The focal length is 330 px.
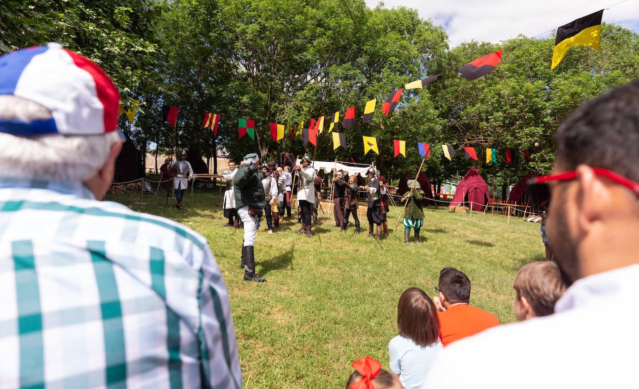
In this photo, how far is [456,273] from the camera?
8.77 ft

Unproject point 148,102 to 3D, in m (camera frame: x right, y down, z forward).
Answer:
(-11.16, -6.01, 21.28)

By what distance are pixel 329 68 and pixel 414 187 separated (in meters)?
12.7

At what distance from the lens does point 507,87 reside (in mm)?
18375

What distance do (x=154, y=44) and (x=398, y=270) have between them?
8.78 metres

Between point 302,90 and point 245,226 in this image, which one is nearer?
point 245,226

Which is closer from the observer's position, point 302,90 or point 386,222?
point 386,222

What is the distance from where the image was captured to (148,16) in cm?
954

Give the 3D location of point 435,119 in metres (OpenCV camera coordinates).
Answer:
(7.23, -4.65, 20.29)

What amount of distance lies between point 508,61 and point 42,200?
25.5m

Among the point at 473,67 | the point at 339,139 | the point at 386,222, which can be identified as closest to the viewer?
the point at 473,67

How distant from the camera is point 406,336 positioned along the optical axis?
228 cm

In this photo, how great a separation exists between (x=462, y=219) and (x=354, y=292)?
11.4m

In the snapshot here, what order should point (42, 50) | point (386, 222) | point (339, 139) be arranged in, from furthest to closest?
point (339, 139) > point (386, 222) > point (42, 50)

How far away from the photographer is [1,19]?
550 centimetres

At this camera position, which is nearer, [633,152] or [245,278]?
[633,152]

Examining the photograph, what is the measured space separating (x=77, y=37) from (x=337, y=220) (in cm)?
799

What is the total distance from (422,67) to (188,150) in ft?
56.5

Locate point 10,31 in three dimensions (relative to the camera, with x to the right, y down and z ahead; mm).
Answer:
(-5325, -2816, 5609)

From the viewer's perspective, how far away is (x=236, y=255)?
641cm

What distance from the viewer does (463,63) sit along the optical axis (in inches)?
897

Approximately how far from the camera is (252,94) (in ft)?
57.1

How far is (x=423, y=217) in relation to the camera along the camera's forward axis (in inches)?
318
